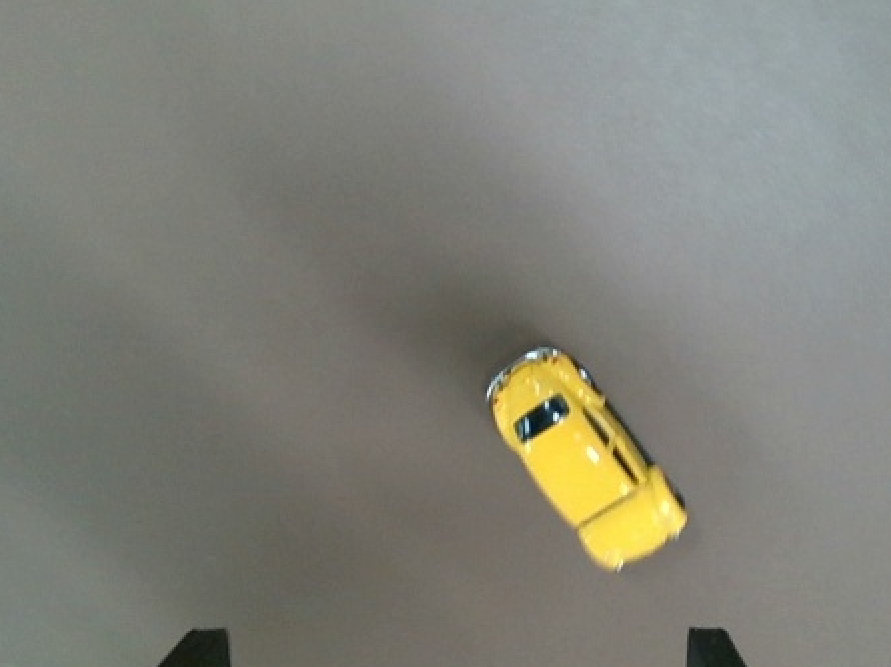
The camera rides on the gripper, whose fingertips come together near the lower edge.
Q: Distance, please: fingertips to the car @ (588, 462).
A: 17.2 centimeters.
